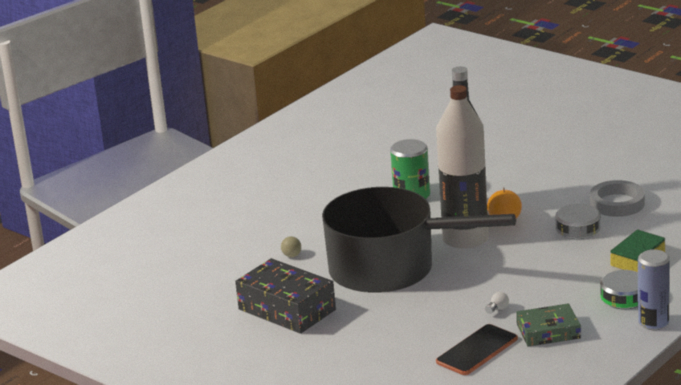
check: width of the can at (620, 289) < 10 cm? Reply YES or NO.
YES
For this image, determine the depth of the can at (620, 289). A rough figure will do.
roughly 333 cm
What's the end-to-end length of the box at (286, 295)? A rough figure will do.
roughly 18 cm
